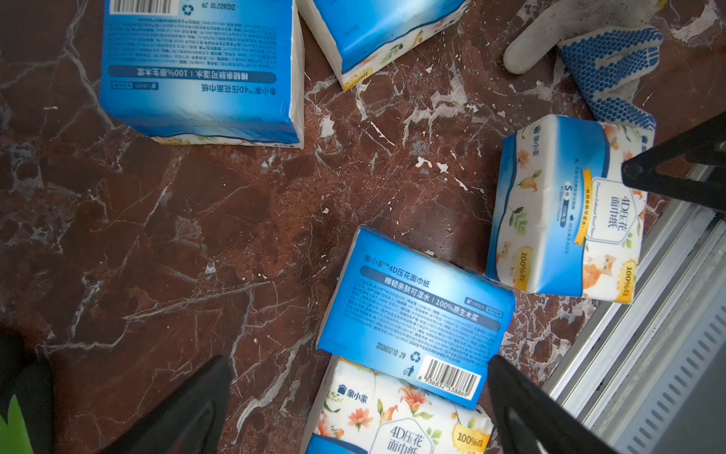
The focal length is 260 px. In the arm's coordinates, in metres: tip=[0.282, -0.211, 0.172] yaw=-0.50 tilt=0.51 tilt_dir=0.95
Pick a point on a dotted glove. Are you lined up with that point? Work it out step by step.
Dotted glove: pixel (612, 66)
Going straight down, the gripper lands at: (353, 305)
Error right in the image ≈ 0.255 m
Error up in the image ≈ 0.201 m
Image right, in the arm's axes = (cos(yaw), sin(yaw)) = (cos(-0.50), sin(-0.50)) = (0.878, -0.479)
Image up, in the arm's axes = (-sin(yaw), cos(yaw)) = (0.479, 0.878)
Move = error right · image right + error up · image up = 0.255 · (0.878, -0.479) + 0.201 · (0.479, 0.878) = (0.320, 0.054) m
New position = tip + move = (0.282, -0.211) + (0.320, 0.054) = (0.602, -0.157) m
Length of the move = √(0.320² + 0.054²) = 0.325 m
Lined up (within 0.02 m)? 0.325 ≥ 0.02, so no
